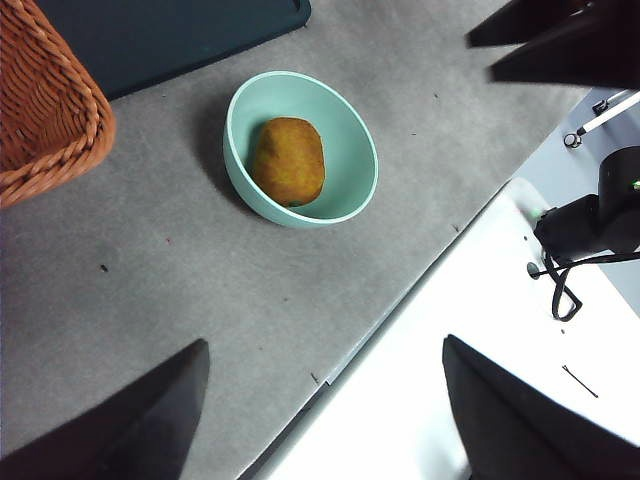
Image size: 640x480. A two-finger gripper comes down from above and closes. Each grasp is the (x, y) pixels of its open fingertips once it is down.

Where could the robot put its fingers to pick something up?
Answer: [[318, 181], [360, 221]]

